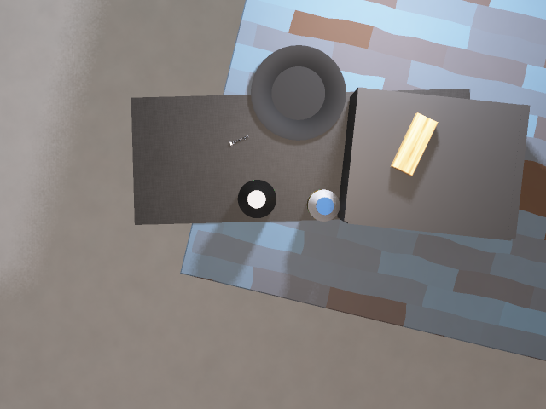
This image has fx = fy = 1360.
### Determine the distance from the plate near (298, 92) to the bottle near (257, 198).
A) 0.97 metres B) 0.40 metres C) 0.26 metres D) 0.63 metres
C)

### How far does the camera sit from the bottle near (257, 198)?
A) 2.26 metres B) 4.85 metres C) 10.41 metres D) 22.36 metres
A)

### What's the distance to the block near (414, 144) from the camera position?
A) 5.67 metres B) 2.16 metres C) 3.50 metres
B)

